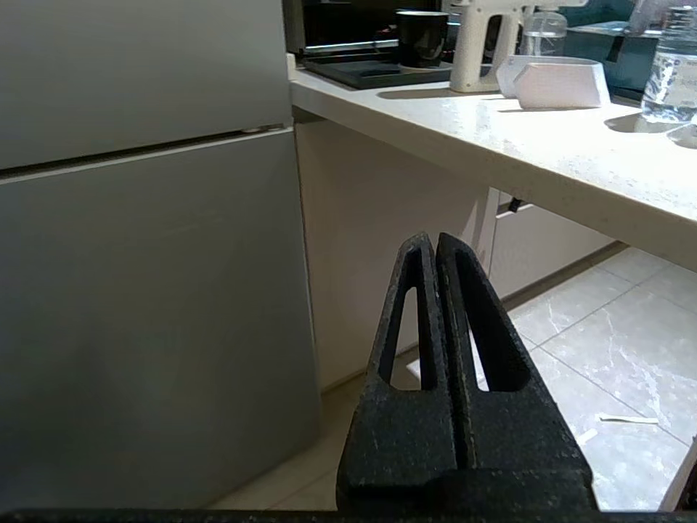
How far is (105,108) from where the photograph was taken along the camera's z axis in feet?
2.095

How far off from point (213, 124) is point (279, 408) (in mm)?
619

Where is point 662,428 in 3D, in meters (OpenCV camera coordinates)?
(0.818, 0.437, 1.159)

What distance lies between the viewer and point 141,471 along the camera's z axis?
917 millimetres

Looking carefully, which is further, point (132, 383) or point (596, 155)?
point (132, 383)

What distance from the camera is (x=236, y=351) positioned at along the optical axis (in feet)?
3.020

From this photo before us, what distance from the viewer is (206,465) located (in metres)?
1.001

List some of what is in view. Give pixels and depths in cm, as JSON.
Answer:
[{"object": "counter", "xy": [581, 153], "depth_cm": 48.3}]

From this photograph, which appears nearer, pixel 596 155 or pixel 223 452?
pixel 596 155

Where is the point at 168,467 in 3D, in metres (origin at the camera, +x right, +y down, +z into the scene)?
(-0.343, 0.395, 0.948)

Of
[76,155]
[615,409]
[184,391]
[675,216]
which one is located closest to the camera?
[675,216]

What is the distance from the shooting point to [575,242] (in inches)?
64.71

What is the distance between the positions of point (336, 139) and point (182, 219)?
1.108 feet

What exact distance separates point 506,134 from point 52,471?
0.869m

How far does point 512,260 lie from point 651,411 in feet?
1.872

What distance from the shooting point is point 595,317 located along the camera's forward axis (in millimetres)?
1562

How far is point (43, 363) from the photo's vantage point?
2.413 feet

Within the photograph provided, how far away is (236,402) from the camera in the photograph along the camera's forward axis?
38.34 inches
